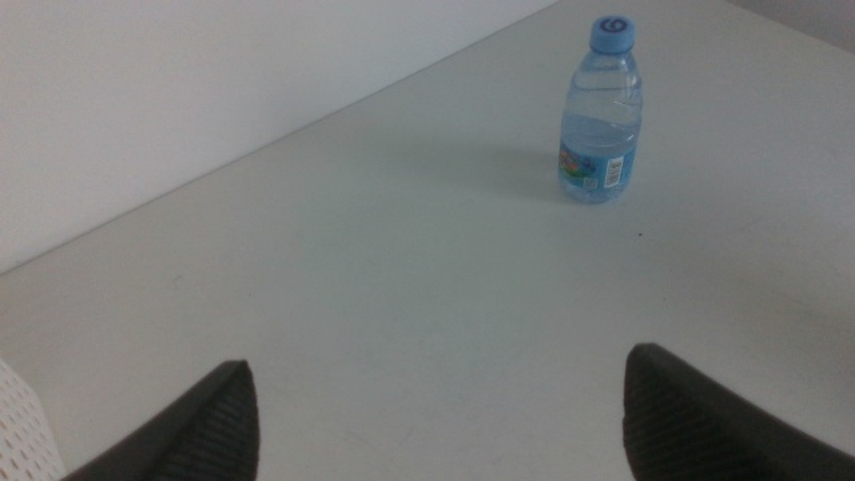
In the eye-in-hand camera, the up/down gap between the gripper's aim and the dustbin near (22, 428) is 7.7 in down.
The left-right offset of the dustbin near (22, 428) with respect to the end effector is 10.8 in left.
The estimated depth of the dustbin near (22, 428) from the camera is 15.9 in.
